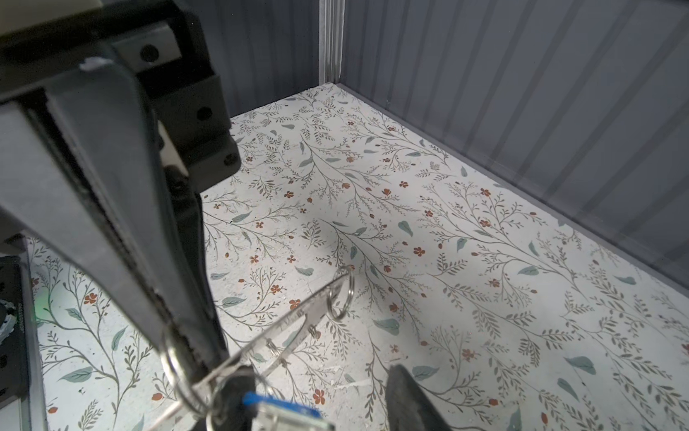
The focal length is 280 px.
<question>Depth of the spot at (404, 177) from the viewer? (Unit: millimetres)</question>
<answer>543 millimetres or so.</answer>
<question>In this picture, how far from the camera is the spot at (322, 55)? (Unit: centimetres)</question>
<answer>Close to 76.7 centimetres.</answer>
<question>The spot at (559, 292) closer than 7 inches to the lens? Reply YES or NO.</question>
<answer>NO.</answer>
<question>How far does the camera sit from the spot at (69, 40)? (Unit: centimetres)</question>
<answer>That's 7.7 centimetres.</answer>
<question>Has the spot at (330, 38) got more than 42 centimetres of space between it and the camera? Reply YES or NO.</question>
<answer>YES.</answer>
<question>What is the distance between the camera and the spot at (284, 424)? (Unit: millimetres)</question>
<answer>Close to 78 millimetres.</answer>
